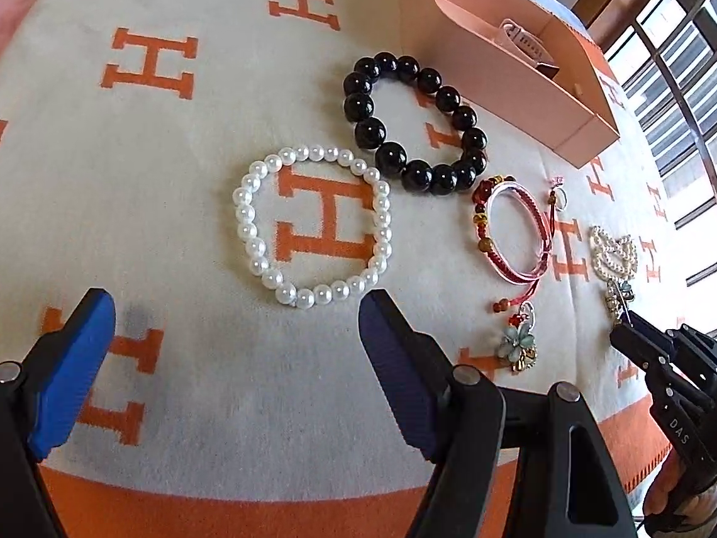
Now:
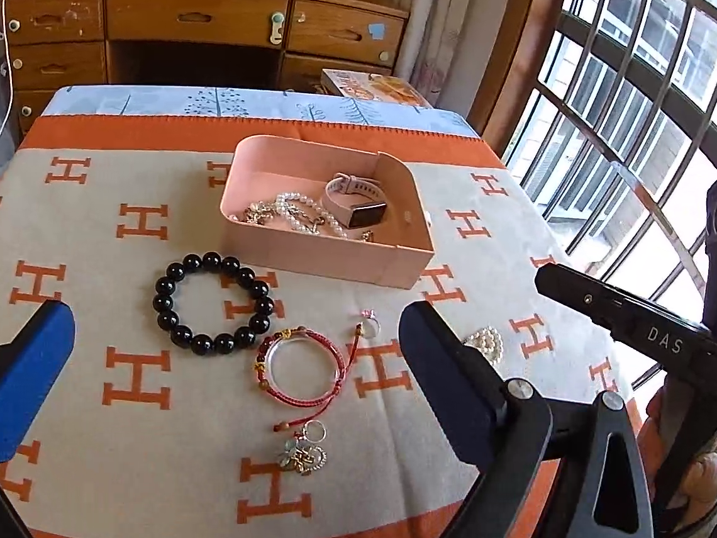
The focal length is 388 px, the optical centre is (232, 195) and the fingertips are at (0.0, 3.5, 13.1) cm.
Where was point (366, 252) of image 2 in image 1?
[568, 109]
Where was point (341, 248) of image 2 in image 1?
[549, 95]
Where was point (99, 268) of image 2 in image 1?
[249, 48]
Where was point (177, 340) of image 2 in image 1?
[384, 164]
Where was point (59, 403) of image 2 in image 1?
[200, 256]
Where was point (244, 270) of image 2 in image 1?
[448, 89]
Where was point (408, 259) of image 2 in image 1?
[598, 131]
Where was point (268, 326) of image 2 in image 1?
[483, 167]
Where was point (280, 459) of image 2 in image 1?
[507, 350]
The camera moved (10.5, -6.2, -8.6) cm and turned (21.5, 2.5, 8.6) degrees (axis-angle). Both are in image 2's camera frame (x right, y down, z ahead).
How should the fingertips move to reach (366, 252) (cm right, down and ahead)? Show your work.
Match in image 1: (568, 109)
Lens distortion: too large to triangulate
Depth ≈ 28.9 cm
Right of the camera ≈ 10.6 cm
Down from the camera ≈ 4.5 cm
From the fingertips = (right, down, depth) - fingertips = (10.6, 4.5, 28.9) - (0.0, 3.5, 13.1) = (10.6, 1.0, 15.8) cm
Between the fingers? no
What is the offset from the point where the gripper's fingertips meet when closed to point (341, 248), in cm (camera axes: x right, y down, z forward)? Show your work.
Match in image 1: (549, 95)
Lens distortion: too large to triangulate
Depth ≈ 29.0 cm
Right of the camera ≈ 8.4 cm
Down from the camera ≈ 4.2 cm
From the fingertips = (right, down, depth) - fingertips = (8.4, 4.2, 29.0) - (0.0, 3.5, 13.1) = (8.4, 0.7, 15.9) cm
Between the fingers? no
